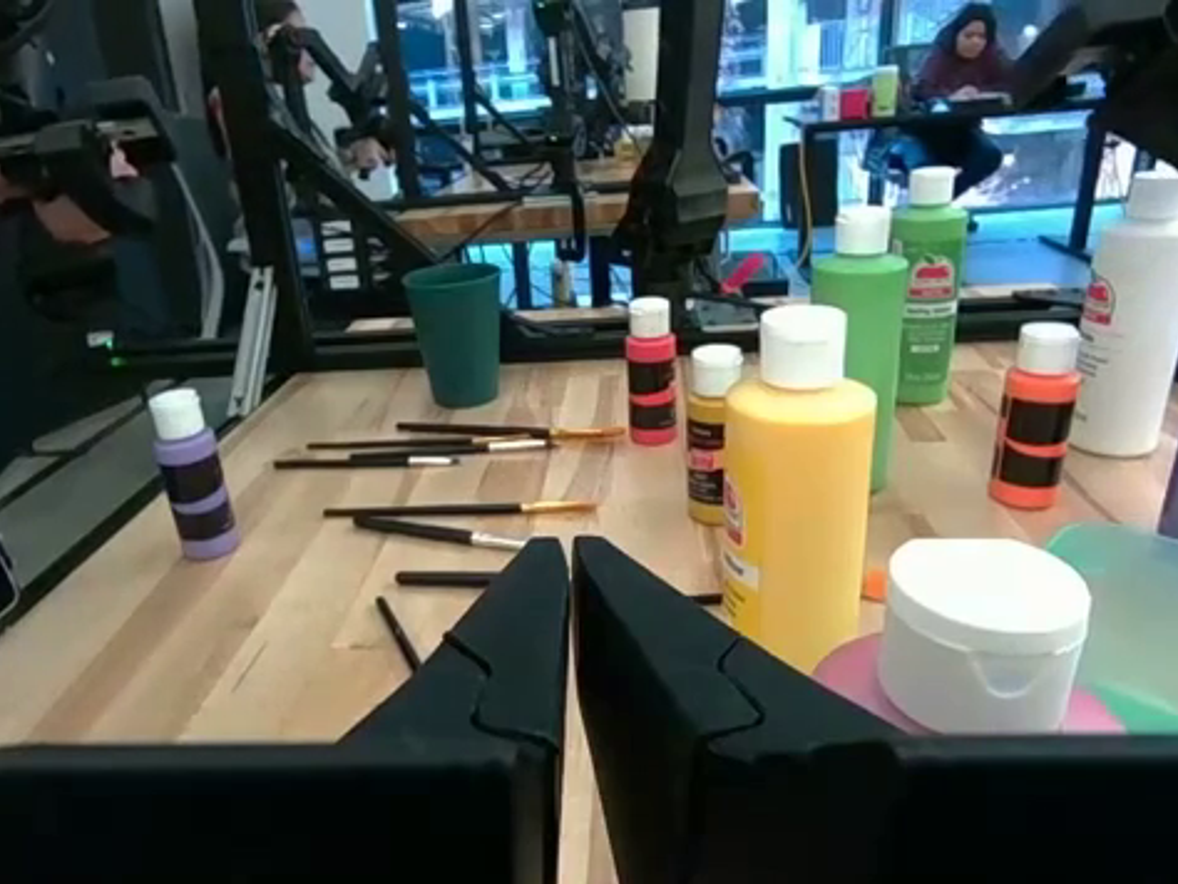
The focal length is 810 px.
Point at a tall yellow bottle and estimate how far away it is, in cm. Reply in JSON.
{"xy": [799, 413], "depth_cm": 25.9}
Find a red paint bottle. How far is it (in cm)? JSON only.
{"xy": [649, 346], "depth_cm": 54.7}
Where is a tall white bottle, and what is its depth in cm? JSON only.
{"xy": [1151, 247], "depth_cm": 44.1}
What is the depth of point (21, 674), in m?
0.40
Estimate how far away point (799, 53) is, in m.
3.69
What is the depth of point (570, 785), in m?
0.30
